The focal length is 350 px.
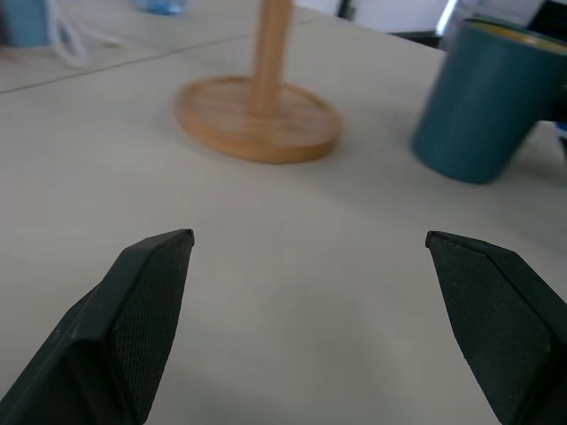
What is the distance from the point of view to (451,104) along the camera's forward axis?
0.241 meters

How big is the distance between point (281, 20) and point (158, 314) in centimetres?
20.9

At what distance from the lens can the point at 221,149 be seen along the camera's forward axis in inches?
9.03

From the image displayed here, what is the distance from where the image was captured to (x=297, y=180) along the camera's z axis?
0.224 meters

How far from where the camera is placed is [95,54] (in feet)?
1.048

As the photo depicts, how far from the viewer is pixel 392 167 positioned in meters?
0.260

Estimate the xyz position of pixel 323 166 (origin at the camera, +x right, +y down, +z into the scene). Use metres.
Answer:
(0.028, -0.033, 0.244)

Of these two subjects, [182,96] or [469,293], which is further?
[182,96]

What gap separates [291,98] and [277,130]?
0.065 m

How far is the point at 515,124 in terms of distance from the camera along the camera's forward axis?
0.229 metres

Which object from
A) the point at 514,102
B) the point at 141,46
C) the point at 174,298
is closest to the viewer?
the point at 174,298

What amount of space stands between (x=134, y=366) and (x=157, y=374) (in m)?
0.011

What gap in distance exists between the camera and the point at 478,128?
0.771 ft

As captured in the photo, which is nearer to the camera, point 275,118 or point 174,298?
point 174,298

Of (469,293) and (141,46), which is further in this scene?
(141,46)

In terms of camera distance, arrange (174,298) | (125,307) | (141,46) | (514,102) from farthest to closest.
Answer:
1. (141,46)
2. (514,102)
3. (174,298)
4. (125,307)

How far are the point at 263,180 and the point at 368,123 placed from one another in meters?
0.143

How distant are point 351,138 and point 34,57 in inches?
10.74

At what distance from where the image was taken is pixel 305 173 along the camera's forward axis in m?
0.232

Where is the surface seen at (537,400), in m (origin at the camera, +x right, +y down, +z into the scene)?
(0.045, 0.033, 0.061)

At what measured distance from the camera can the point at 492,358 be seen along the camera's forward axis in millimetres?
73

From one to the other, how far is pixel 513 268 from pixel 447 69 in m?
0.214

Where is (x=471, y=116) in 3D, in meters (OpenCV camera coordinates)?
(0.127, -0.065, 0.234)
